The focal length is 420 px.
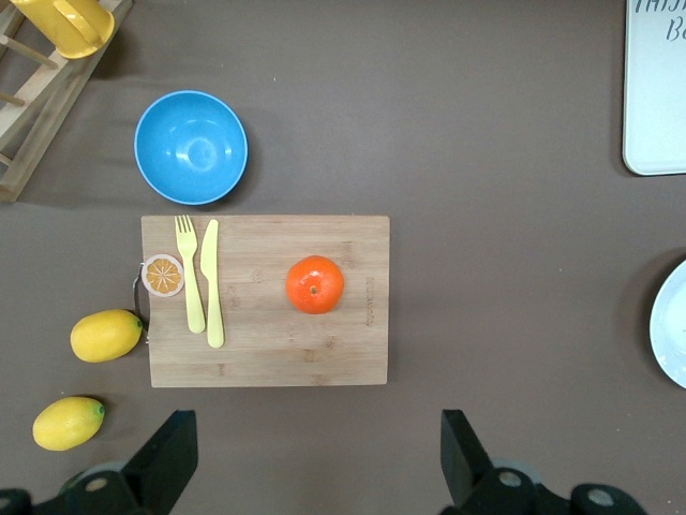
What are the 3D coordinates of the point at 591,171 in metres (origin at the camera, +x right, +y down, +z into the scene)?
(0.346, -0.129, 0.583)

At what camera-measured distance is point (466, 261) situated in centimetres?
58.9

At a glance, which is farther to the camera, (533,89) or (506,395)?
(506,395)

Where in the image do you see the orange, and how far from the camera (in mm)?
(316,284), 511 mm

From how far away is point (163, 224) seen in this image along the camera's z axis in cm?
54.7

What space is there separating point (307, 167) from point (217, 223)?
0.462 feet

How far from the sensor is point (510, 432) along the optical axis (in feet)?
2.05

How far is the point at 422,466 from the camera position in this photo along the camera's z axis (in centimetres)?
62.3

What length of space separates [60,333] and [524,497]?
2.120 feet

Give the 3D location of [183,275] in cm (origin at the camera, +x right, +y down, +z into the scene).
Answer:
(-21.7, 1.7, 55.1)

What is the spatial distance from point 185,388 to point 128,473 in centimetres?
51.8

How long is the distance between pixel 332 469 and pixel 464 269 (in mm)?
353

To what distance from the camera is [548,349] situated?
612 mm

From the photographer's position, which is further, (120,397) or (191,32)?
(120,397)

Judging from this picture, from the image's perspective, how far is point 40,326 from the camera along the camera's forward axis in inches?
22.34

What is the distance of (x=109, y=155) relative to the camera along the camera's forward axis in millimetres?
545

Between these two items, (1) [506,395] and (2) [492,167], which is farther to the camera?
(1) [506,395]

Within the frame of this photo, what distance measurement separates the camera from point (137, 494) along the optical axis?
109mm
